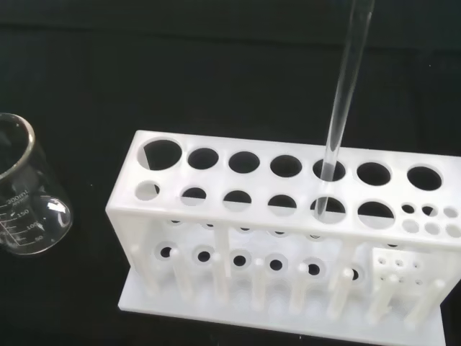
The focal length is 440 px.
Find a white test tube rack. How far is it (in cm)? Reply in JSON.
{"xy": [215, 223], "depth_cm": 27.3}
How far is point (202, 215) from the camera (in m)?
0.270
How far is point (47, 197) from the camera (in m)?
0.335
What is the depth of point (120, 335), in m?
0.315
